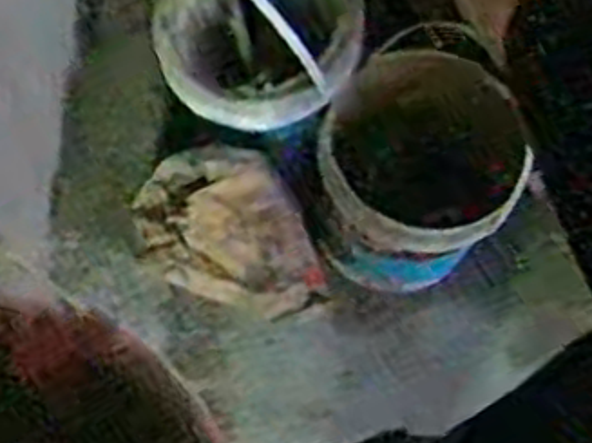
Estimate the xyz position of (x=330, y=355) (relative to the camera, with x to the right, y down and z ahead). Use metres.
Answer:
(0.043, 0.167, 1.399)

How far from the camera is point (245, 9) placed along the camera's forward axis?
1.407 metres

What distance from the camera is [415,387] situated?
1.423 metres

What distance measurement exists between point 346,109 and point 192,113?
0.206 meters

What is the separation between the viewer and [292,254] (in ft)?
4.647

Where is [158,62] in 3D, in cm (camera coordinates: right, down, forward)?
(-17.9, -20.7, 144.9)

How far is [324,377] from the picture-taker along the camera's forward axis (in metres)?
1.391

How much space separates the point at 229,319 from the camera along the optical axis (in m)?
1.387

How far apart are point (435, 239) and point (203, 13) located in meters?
0.409

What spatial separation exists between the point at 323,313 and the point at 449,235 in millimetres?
185

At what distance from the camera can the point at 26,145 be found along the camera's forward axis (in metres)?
1.444

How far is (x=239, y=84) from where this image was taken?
143.4 centimetres

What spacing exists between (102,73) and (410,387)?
22.50 inches

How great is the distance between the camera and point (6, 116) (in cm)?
142.9

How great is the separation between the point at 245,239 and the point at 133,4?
0.342 metres

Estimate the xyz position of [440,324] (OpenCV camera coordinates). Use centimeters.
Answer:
(18.2, 13.0, 141.5)

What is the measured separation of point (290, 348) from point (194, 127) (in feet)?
1.021

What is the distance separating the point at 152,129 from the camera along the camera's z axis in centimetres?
146.9
